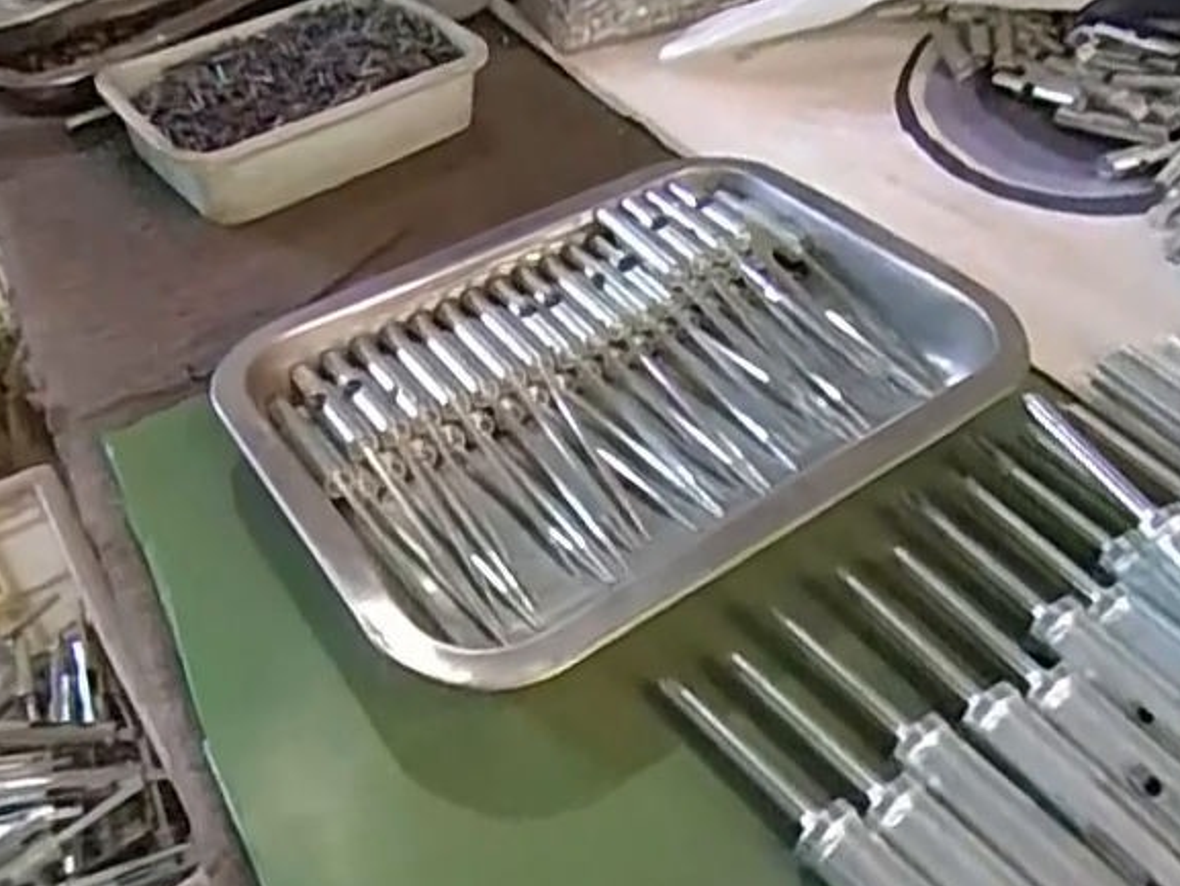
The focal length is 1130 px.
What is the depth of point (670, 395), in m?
0.400
